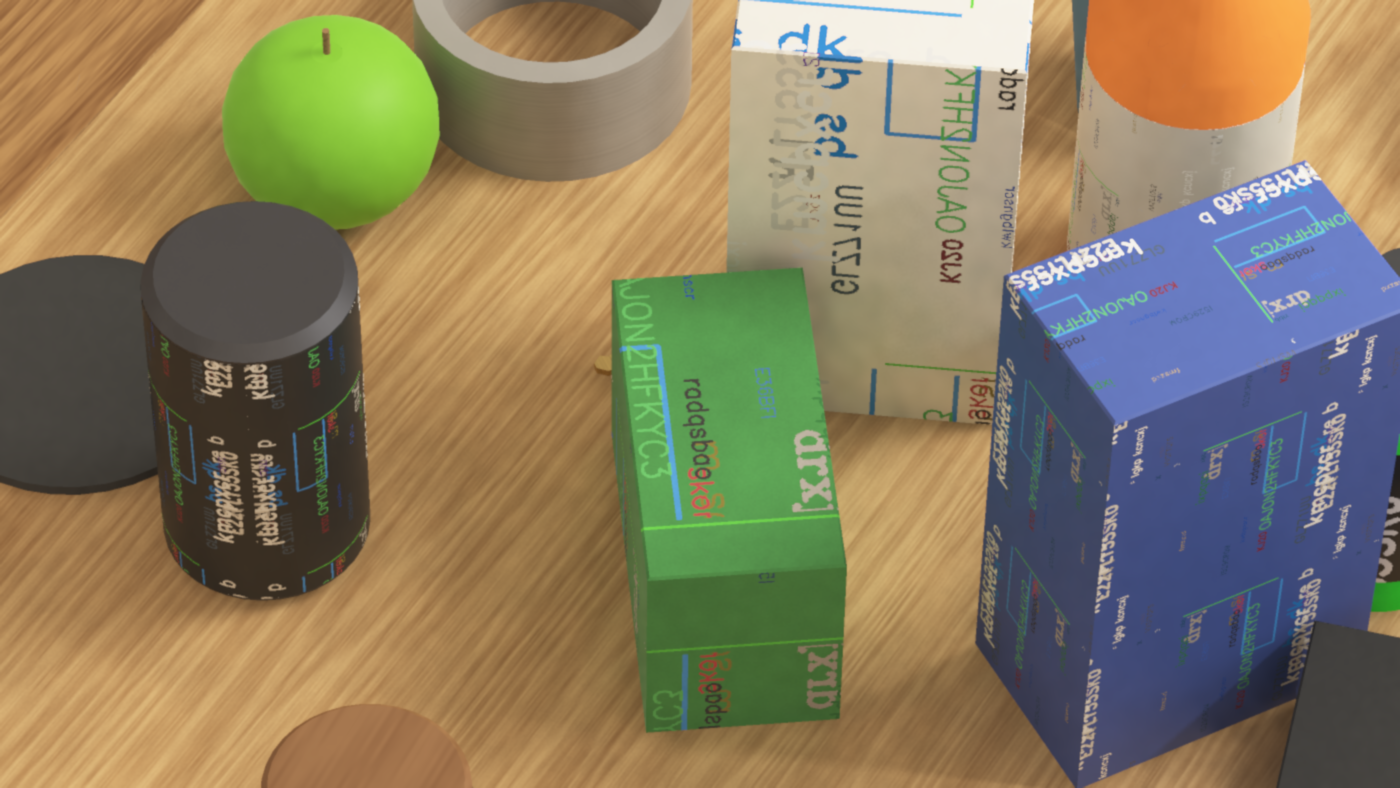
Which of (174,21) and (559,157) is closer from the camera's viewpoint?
(559,157)

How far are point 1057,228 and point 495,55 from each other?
197 mm

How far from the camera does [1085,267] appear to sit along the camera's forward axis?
5.391 ft

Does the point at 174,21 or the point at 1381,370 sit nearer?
the point at 1381,370

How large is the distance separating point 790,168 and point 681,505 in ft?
0.381

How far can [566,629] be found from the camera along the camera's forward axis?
177.6 cm

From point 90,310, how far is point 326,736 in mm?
291

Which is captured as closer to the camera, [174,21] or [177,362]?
[177,362]

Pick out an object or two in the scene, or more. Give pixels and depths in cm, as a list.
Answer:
- can (257, 399): 170.3 cm

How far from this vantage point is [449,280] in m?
1.871

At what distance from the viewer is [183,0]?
319.5cm

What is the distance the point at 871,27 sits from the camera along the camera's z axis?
171.8 cm

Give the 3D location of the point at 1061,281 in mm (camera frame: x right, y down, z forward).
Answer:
(105, -33, 1639)

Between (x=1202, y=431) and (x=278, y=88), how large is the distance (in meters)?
0.371

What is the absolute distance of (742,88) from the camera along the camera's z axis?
172.5 centimetres

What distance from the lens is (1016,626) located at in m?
1.734

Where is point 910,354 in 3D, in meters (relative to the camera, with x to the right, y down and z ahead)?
(0.068, -0.013, 1.810)

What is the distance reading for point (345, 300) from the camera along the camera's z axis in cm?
170.5
